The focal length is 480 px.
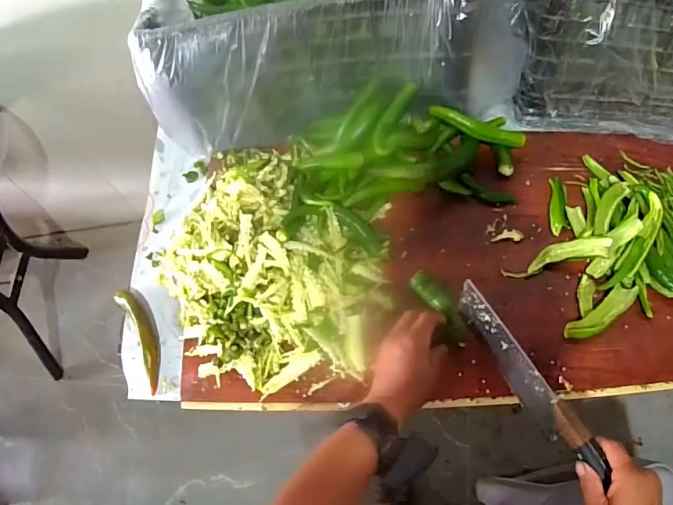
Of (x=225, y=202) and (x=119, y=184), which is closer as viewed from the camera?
(x=225, y=202)

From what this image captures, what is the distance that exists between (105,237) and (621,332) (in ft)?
5.551

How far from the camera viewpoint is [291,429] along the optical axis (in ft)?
4.095

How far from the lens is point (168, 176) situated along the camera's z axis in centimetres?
76.7

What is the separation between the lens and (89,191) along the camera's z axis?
4.748ft

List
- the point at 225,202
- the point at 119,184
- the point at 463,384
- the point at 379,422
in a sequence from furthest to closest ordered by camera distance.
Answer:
the point at 119,184 → the point at 225,202 → the point at 463,384 → the point at 379,422

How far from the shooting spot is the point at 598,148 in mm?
655

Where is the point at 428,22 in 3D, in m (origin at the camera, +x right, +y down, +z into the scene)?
(0.100, -0.271, 0.509)

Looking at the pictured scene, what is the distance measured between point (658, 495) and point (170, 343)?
0.606m

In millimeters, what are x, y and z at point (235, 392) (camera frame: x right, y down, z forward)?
(-128, 170, 570)

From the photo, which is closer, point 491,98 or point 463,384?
point 463,384

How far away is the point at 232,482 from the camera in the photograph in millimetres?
1215

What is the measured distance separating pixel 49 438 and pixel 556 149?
1.652 m

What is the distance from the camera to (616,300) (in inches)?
21.28

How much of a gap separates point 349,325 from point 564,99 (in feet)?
1.503

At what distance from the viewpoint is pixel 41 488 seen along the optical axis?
4.108 feet

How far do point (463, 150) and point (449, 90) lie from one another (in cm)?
8.7

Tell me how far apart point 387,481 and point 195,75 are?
1.701 feet

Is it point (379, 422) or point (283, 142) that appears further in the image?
point (283, 142)

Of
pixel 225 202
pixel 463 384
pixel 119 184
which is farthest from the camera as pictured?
pixel 119 184

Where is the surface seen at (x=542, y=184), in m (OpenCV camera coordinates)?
(0.291, -0.104, 0.641)

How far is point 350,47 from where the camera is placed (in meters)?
0.568

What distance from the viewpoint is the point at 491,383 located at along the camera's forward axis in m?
0.532
